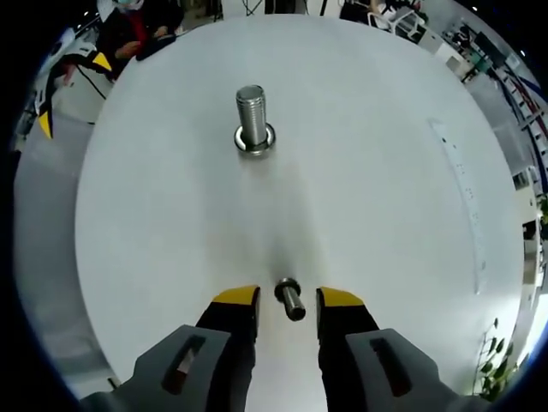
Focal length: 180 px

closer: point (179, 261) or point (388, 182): point (179, 261)
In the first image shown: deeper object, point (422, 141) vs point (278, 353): point (422, 141)
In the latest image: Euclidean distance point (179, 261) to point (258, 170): 10.5cm
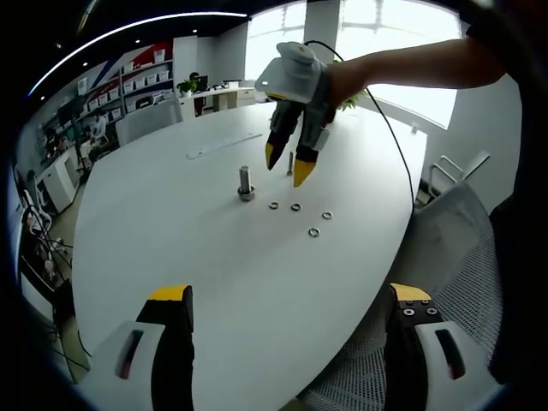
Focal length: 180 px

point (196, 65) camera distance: 346.1cm
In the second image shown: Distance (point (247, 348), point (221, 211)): 24.1cm
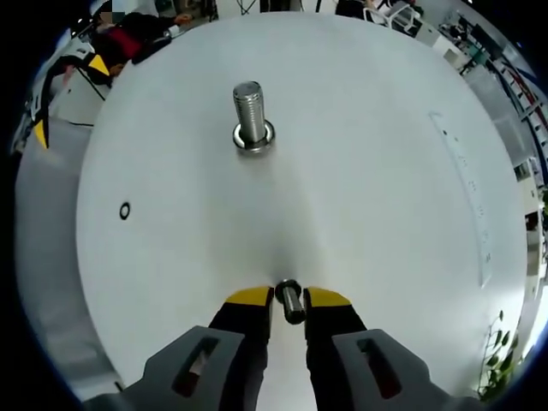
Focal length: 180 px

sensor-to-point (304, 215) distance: 14.4cm
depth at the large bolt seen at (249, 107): 10.2cm
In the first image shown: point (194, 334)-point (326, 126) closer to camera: point (194, 334)
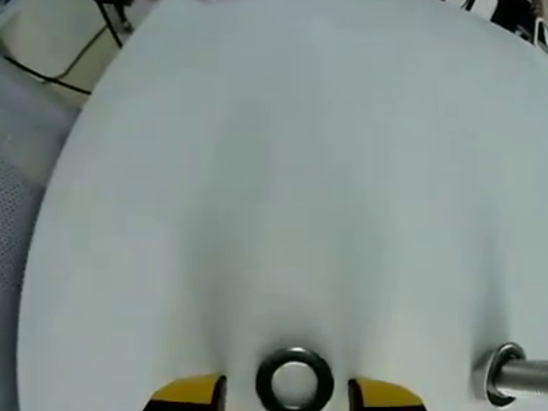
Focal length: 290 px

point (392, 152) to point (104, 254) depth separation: 2.2cm
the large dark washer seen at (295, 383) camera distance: 10.8cm
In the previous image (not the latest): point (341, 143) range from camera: 16.0cm
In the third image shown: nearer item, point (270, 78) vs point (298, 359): point (298, 359)
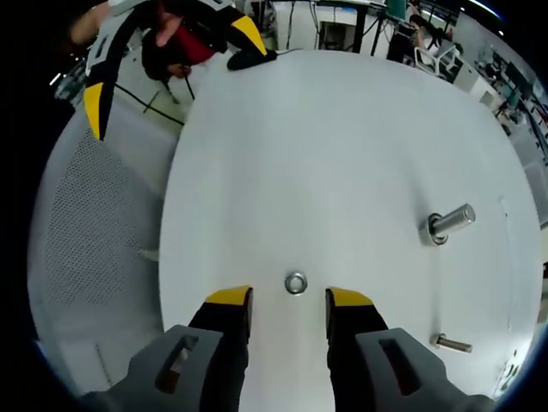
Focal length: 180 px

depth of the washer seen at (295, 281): 14.1cm
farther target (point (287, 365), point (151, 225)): point (151, 225)
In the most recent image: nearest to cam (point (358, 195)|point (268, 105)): point (358, 195)
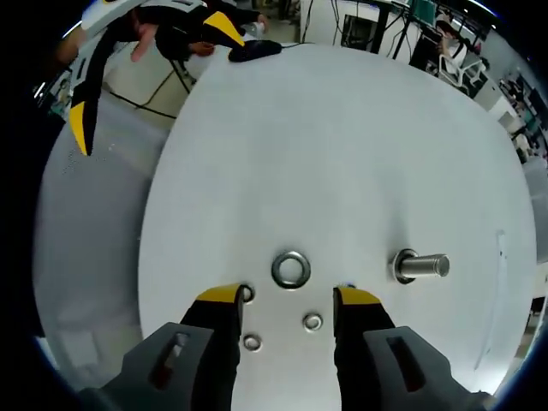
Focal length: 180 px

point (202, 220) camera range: 17.6cm
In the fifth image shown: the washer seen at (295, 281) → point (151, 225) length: 16.7cm
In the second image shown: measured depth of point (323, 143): 23.3cm
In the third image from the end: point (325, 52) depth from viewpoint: 20.4cm
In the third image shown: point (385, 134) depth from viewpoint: 16.7cm
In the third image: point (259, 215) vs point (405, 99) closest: point (259, 215)
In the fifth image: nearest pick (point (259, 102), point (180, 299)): point (180, 299)
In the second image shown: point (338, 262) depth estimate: 25.7cm
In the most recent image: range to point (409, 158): 18.5cm
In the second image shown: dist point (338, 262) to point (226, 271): 16.5cm
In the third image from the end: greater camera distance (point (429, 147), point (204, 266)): point (429, 147)
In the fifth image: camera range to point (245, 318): 7.9cm
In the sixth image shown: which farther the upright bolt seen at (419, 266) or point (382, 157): point (382, 157)
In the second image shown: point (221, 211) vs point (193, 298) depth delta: 12.9cm
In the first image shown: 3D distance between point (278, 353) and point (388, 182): 19.0cm
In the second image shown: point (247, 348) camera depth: 15.9cm
